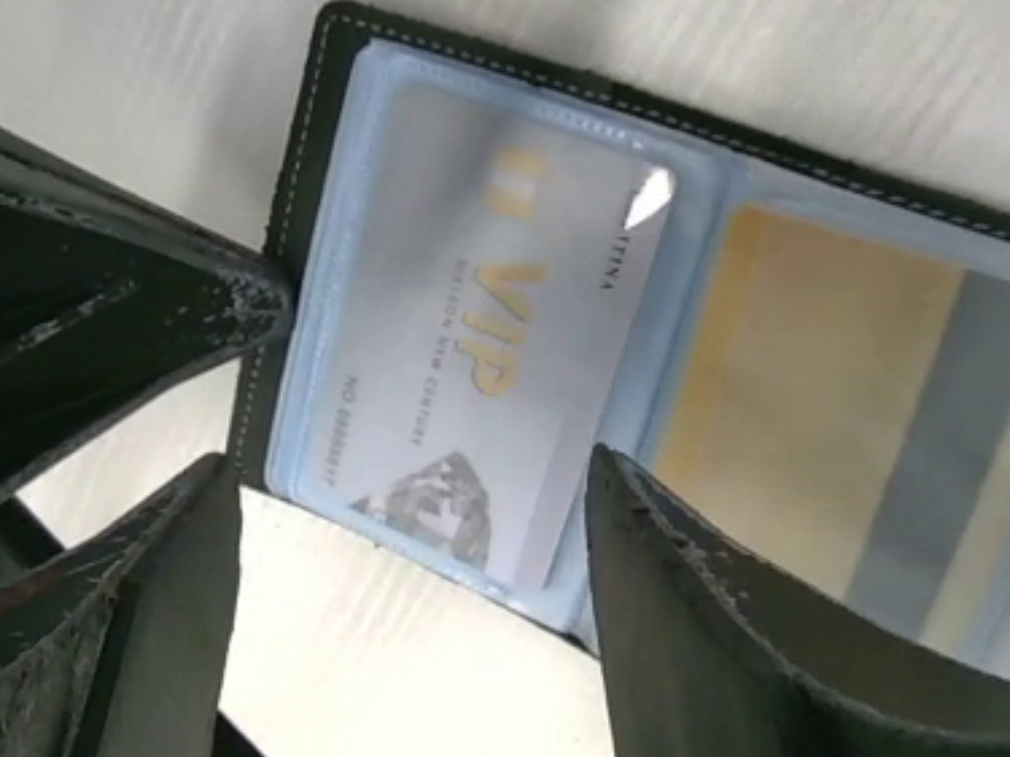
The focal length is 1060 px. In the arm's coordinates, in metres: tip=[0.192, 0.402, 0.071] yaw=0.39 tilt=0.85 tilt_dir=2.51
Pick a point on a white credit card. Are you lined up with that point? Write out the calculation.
White credit card: at (491, 289)
Spot straight below the gripper: (567, 397)
Gap right in the image: about -0.016 m
Gap up in the image: about 0.019 m
Image right, in the arm's axes = (cos(yaw), sin(yaw)) = (cos(0.39), sin(0.39)) = (0.925, 0.380)
Image up, in the arm's axes = (-sin(yaw), cos(yaw)) = (-0.380, 0.925)
Move = gap right * image right + gap up * image up = -0.016 * (0.925, 0.380) + 0.019 * (-0.380, 0.925) = (-0.022, 0.011) m
Target = tip + move = (0.192, 0.402) + (-0.022, 0.011) = (0.170, 0.413) m
Distance to move = sqrt((-0.022)^2 + 0.011^2) = 0.025 m
Lined up (within 0.02 m)? 0.025 >= 0.02, so no
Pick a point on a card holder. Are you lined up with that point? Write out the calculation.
Card holder: at (941, 402)
Spot straight below the gripper: (567, 397)
Gap right in the image: about 0.063 m
Gap up in the image: about 0.009 m
Image right, in the arm's axes = (cos(yaw), sin(yaw)) = (cos(0.39), sin(0.39)) = (0.925, 0.380)
Image up, in the arm's axes = (-sin(yaw), cos(yaw)) = (-0.380, 0.925)
Move = gap right * image right + gap up * image up = 0.063 * (0.925, 0.380) + 0.009 * (-0.380, 0.925) = (0.055, 0.032) m
Target = tip + move = (0.192, 0.402) + (0.055, 0.032) = (0.247, 0.434) m
Distance to move = sqrt(0.055^2 + 0.032^2) = 0.064 m
Lined up (within 0.02 m)? 0.064 >= 0.02, so no
